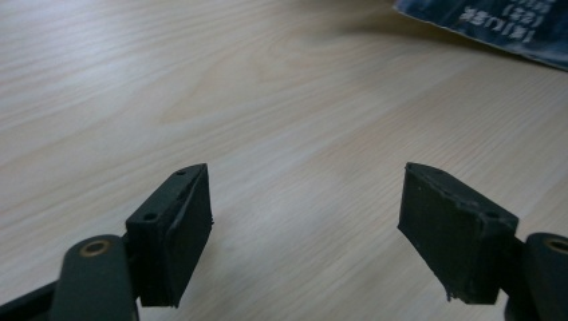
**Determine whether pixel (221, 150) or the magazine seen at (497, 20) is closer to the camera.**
pixel (221, 150)

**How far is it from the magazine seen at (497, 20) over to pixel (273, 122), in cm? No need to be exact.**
approx. 18 centimeters

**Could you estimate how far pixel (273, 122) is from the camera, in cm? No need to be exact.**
approx. 15 centimeters

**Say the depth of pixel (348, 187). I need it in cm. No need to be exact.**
approx. 13 centimeters

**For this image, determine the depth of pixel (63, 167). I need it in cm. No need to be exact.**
approx. 12 centimeters

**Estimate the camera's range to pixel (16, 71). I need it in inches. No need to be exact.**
approx. 6 inches

